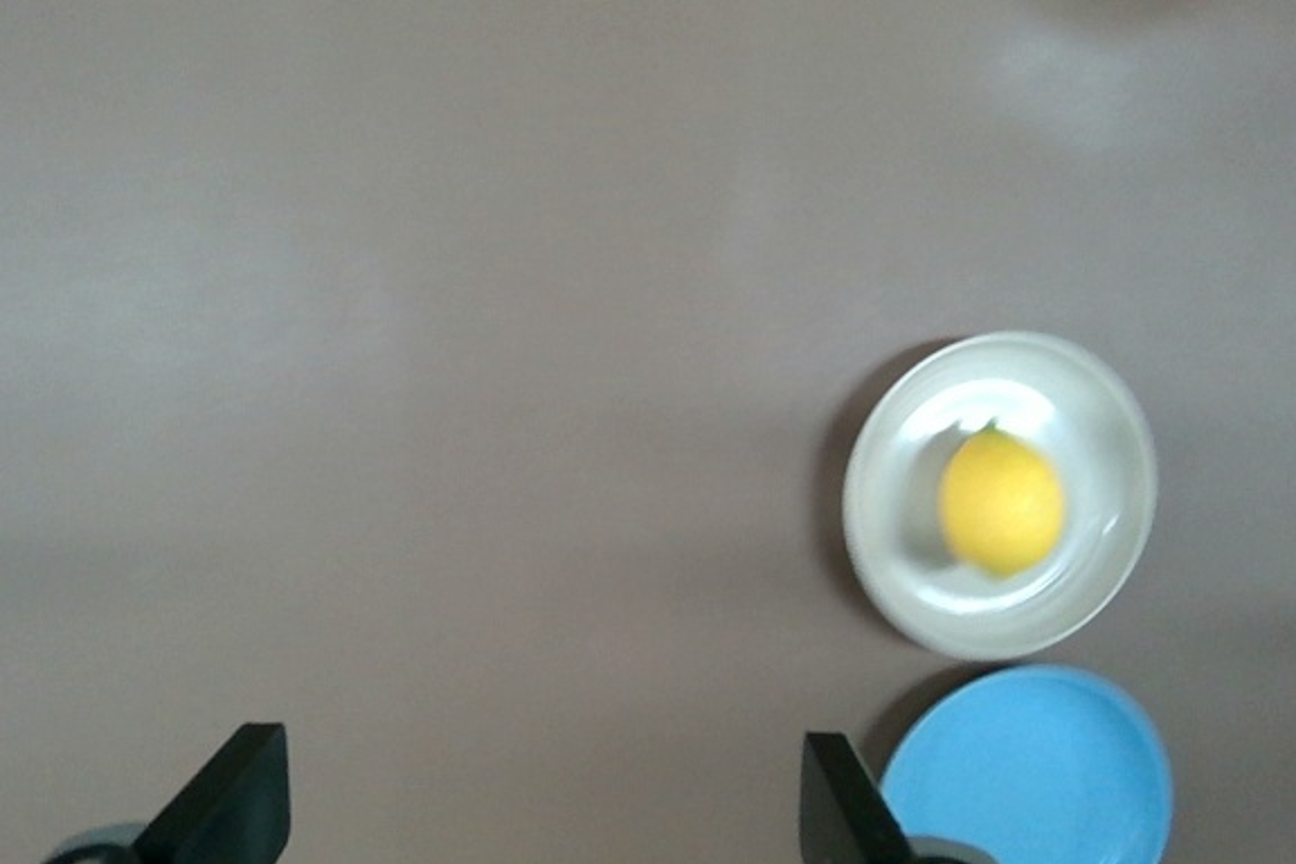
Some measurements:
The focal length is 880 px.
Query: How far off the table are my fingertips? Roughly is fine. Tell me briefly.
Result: The tips are 36 cm up.
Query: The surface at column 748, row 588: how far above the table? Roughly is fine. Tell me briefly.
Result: Its height is 0 cm.
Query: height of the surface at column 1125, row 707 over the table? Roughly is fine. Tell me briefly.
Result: Its height is 2 cm.
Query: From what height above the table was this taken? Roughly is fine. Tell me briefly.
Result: The camera is at 52 cm.
